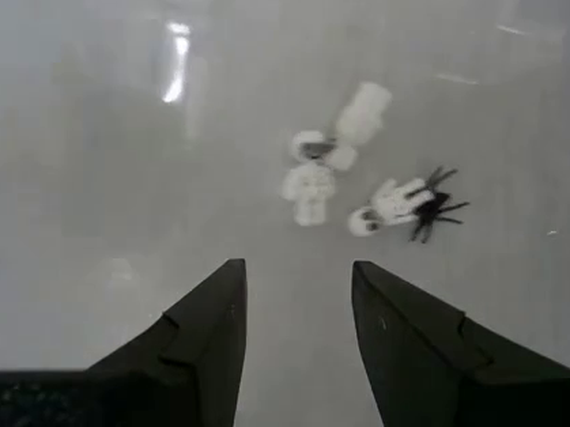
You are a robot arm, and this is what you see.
* **lateral correction for the black spider seen at (430, 211):** Right.
